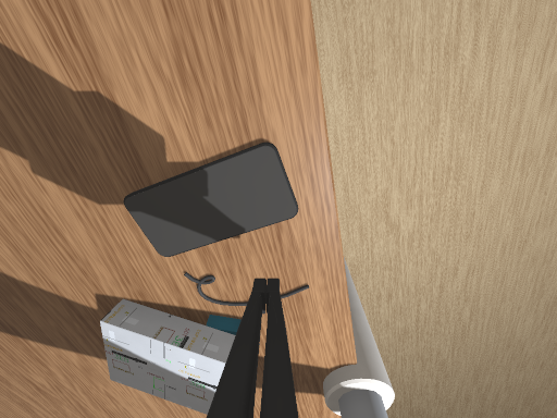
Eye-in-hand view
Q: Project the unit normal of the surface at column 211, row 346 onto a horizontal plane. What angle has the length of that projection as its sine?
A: 90 deg
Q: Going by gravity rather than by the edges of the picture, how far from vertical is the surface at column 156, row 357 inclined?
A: 80 deg
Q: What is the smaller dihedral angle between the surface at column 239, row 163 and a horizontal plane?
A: 0 deg
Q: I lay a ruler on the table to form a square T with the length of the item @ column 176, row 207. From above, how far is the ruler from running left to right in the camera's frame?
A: 67 deg
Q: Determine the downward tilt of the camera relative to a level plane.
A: 64 deg
